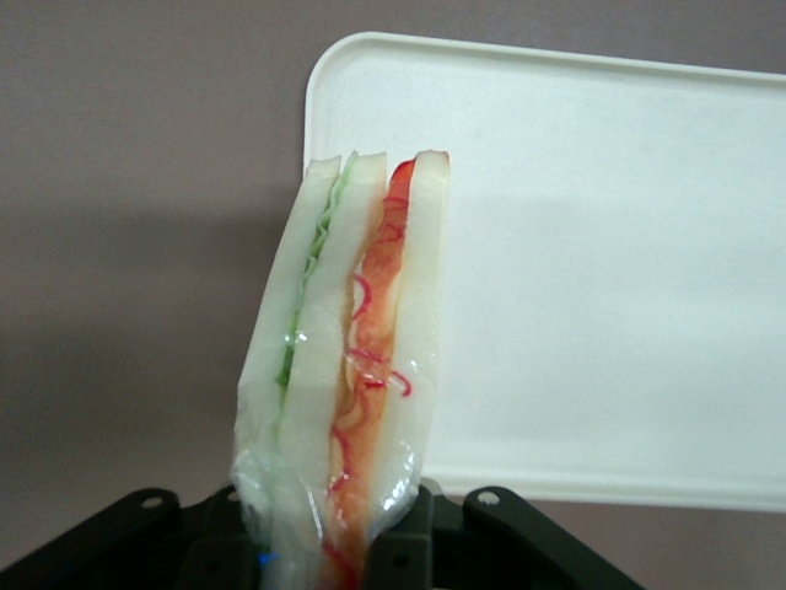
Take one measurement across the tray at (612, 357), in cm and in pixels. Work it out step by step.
Actual size ≈ 27.1 cm
Edges: (536, 498), (558, 54)
Size in the image = √((558 − 536)² + (498 − 54)²) = 445 px
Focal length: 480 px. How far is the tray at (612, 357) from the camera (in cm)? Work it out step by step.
Depth = focal length × actual size / size in the image = 480 × 27.1 / 445 = 29.2 cm
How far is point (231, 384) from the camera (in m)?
0.298
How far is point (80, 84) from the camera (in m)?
0.249
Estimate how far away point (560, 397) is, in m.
0.303
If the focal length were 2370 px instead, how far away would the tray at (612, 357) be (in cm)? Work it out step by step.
Depth = focal length × actual size / size in the image = 2370 × 27.1 / 445 = 144.3 cm
